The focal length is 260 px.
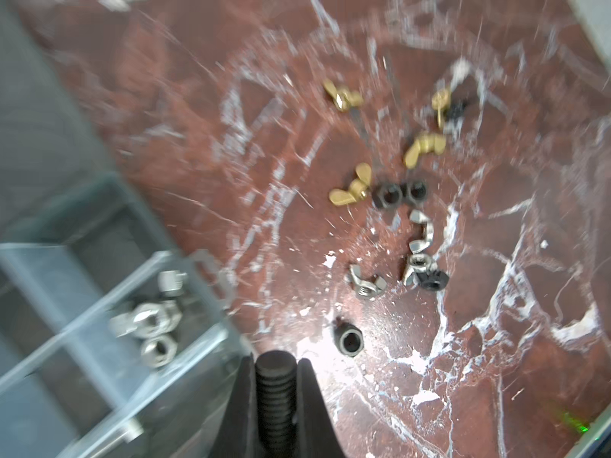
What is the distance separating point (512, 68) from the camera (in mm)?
303

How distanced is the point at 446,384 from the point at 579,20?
1.379 feet

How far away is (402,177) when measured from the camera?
26.7cm

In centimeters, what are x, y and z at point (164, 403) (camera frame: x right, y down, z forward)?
(-12.0, 13.8, 20.9)

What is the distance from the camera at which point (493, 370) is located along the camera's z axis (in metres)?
0.281

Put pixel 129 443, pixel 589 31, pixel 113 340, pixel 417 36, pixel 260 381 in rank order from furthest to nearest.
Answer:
pixel 589 31
pixel 417 36
pixel 129 443
pixel 113 340
pixel 260 381

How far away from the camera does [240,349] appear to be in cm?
22.5

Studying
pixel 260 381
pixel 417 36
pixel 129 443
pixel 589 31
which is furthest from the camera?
pixel 589 31

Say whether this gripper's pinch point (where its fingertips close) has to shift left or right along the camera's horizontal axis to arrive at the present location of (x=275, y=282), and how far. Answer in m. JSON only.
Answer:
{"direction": "left", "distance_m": 0.020}

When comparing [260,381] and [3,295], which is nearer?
[260,381]

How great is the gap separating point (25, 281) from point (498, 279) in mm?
399

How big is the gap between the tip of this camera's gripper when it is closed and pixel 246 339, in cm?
14.6

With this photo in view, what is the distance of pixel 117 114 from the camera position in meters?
0.209

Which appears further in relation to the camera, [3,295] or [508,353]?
[508,353]

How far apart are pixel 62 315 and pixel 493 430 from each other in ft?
1.290

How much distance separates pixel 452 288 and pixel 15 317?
38.8cm

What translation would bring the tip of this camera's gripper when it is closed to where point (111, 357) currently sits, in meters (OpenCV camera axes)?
(-0.126, 0.032, 0.074)

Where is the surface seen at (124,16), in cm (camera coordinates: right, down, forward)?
(-16.0, -17.5, 21.3)

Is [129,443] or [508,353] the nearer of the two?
[129,443]

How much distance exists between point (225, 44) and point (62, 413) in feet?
1.063

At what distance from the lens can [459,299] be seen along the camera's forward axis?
0.905ft

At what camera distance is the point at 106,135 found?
0.207m

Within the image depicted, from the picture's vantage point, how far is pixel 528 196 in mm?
300

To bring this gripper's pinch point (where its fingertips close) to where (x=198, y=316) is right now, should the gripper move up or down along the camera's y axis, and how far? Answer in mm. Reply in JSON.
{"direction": "down", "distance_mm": 21}

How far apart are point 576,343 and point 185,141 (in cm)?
45.2

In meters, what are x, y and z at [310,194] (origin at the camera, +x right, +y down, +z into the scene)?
(0.003, -0.031, 0.245)

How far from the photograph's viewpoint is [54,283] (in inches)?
6.33
